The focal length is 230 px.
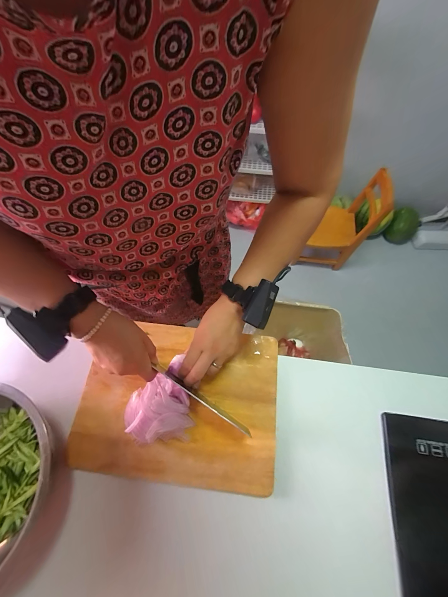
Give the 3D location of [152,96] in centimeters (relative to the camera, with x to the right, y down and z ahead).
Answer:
(-5.5, -15.6, 17.4)

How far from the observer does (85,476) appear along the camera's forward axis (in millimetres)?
411

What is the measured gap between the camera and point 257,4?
15.1 cm

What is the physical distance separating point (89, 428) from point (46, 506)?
115mm

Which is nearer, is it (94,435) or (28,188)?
(28,188)

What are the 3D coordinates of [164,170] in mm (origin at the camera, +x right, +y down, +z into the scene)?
(-58, -126, 222)

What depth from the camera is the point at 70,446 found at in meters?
0.377

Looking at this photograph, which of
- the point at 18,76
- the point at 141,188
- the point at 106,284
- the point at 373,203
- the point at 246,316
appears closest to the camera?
the point at 18,76

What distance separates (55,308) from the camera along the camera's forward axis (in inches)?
11.33

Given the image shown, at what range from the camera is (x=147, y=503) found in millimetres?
425

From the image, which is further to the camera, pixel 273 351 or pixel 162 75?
pixel 273 351

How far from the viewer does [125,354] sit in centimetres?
32.4

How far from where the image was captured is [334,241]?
140.7 cm

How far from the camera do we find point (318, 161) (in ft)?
0.902

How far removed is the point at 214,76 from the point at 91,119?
0.101m

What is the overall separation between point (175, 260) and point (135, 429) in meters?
0.281

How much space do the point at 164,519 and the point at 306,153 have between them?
0.639 m

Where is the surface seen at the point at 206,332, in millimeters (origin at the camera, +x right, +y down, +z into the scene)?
(-28, 55, 362)

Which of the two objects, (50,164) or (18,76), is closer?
(18,76)

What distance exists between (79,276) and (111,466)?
31.2cm

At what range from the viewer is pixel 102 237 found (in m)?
0.259

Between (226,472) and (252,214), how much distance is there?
1.443m

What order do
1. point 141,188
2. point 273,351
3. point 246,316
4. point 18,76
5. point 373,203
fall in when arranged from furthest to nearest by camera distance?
point 373,203 → point 273,351 → point 246,316 → point 141,188 → point 18,76
